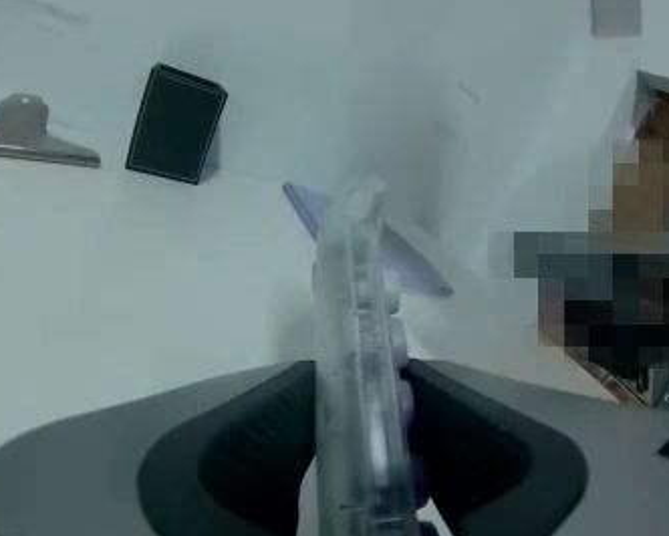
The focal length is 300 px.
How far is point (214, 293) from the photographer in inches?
9.50

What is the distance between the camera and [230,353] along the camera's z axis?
203 millimetres

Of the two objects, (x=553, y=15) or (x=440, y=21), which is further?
(x=553, y=15)

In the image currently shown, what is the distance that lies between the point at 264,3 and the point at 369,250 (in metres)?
0.438

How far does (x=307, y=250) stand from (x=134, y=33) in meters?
0.371

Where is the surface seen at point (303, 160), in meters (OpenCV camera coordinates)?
(-0.056, -0.184, 0.500)

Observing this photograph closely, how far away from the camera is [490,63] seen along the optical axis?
1.684ft

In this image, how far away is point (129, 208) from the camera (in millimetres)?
273

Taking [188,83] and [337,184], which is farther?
[337,184]

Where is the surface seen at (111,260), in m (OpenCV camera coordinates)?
(-0.173, 0.000, 0.213)

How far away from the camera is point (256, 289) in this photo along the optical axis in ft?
0.879

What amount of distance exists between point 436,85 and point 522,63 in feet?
0.938

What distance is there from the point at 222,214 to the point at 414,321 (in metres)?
0.248

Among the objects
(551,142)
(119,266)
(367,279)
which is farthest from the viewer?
(551,142)

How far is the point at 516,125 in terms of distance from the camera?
0.652 meters

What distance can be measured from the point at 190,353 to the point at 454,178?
0.666 metres

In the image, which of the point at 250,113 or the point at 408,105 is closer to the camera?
the point at 250,113

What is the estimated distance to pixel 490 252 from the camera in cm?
85.5

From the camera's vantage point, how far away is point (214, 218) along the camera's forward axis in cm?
33.0

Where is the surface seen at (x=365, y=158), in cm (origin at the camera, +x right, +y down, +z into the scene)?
(5.8, -20.7, 54.5)

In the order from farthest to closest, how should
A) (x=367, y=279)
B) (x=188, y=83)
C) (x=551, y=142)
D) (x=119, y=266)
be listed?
(x=551, y=142)
(x=188, y=83)
(x=119, y=266)
(x=367, y=279)

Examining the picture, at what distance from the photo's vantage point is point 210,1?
300 millimetres

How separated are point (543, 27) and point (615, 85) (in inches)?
10.97
